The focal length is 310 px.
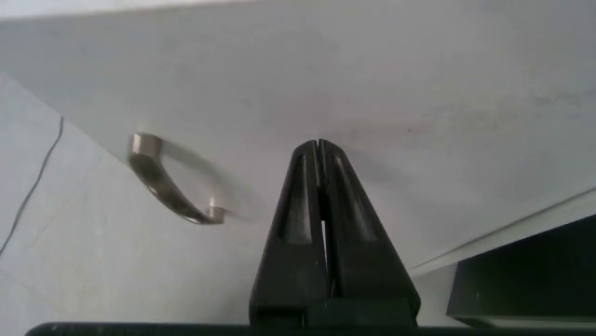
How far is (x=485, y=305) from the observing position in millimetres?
637

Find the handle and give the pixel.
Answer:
(164,188)
